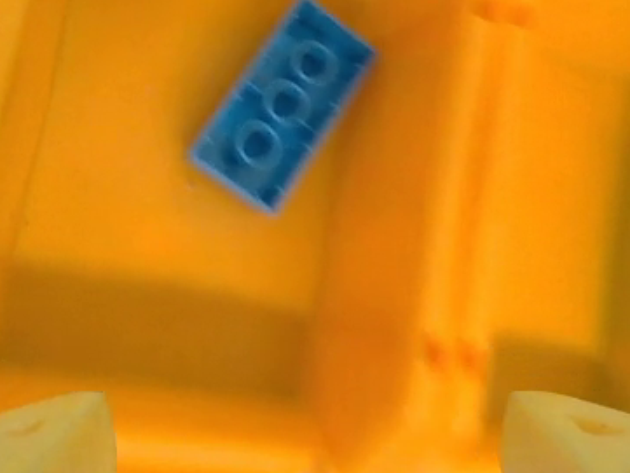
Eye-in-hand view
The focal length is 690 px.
From where the picture was taken, the blue lego located at 283,103 is about 0.215 m away.
The horizontal offset in the image from the tool tip to the blue lego located at 283,103 is 0.006 m to the left.
